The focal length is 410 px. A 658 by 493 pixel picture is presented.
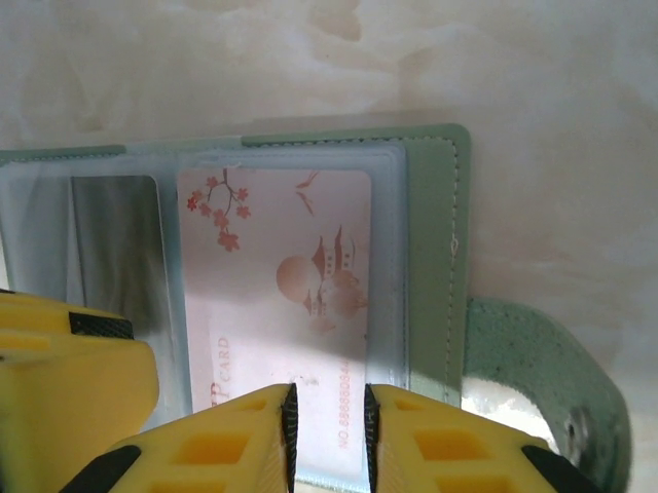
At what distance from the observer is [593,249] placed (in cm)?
9.0

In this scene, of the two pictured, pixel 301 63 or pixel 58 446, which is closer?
pixel 58 446

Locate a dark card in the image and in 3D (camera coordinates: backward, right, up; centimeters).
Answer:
(114,248), at (-13.1, -7.0, 0.1)

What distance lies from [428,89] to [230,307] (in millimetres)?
78

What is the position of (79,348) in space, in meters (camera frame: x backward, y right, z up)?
(-0.077, -0.048, -0.019)

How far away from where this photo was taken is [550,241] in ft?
0.305

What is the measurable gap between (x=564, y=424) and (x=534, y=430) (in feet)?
0.036

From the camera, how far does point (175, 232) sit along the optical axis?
121 mm

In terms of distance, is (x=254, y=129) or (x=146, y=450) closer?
(x=146, y=450)

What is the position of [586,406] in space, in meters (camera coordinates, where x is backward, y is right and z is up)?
(-0.090, 0.058, -0.035)

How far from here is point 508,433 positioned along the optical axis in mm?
66

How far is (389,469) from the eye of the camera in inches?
2.76

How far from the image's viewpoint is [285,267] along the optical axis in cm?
10.9

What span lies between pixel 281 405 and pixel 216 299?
0.048 m

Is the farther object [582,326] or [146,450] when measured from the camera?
[582,326]

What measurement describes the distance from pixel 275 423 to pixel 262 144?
0.072m

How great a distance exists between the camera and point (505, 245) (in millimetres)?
96

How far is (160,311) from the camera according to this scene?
0.127 metres
